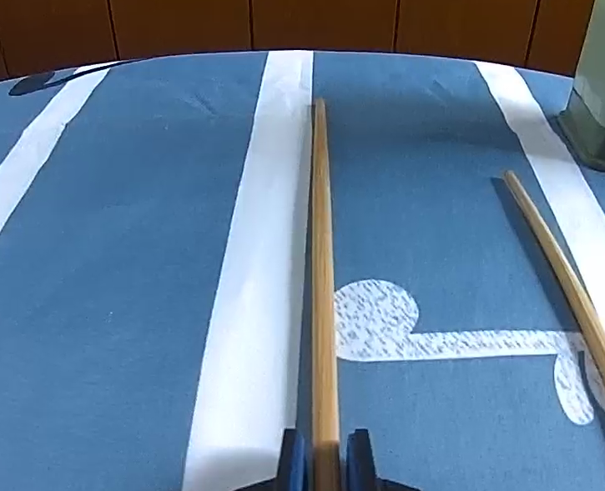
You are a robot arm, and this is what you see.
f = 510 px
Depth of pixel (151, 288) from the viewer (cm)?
16.8 cm
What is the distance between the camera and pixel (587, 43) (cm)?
22.5 cm
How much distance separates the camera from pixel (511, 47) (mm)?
1267 mm
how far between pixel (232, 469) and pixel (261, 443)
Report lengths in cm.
1.1 cm
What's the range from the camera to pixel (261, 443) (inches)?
5.0 in
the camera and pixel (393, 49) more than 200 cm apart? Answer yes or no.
no
